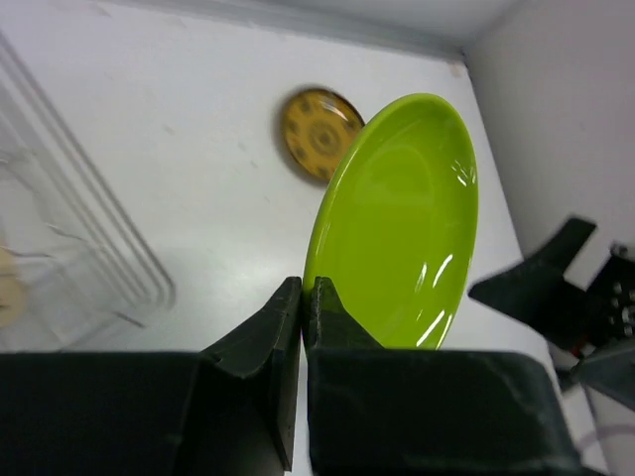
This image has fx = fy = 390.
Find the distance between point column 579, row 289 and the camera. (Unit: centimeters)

Roughly 28.7 centimeters from the viewpoint.

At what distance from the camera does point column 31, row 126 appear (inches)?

Roughly 14.3 inches from the viewpoint.

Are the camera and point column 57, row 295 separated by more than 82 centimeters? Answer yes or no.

no

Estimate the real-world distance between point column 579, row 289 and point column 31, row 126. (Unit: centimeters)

Roughly 49.3 centimeters in a straight line.

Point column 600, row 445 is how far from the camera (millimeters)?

741 millimeters, roughly.

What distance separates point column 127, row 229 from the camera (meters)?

About 0.387 meters from the camera.

